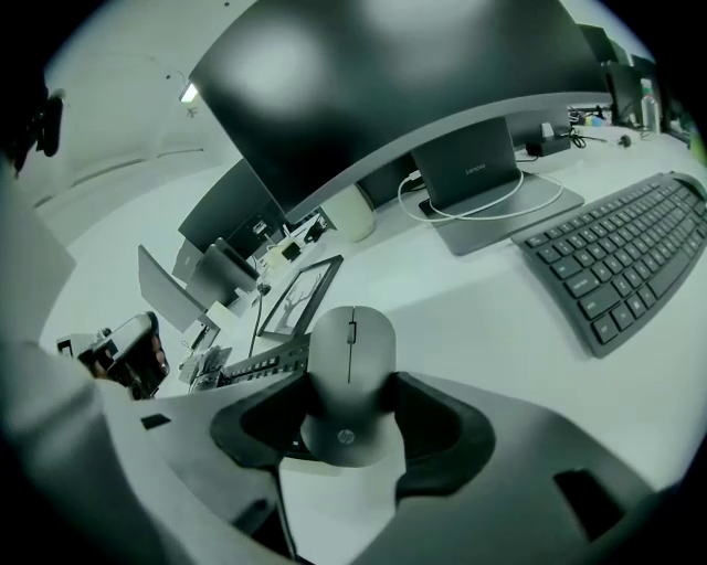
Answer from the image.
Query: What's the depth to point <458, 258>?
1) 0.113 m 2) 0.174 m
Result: 2) 0.174 m
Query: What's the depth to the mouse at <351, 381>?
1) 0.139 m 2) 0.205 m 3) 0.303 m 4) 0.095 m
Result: 4) 0.095 m
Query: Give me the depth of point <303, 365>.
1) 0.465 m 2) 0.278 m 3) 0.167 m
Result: 3) 0.167 m
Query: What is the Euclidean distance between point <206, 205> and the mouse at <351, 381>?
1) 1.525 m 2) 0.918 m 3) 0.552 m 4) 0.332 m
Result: 2) 0.918 m
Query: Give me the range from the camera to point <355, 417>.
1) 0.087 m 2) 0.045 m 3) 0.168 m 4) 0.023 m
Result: 1) 0.087 m
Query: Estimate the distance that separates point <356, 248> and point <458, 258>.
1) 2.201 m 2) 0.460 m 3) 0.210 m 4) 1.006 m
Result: 3) 0.210 m
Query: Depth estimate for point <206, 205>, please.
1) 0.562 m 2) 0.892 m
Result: 1) 0.562 m
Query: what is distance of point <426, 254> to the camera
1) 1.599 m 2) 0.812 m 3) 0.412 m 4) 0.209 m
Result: 4) 0.209 m
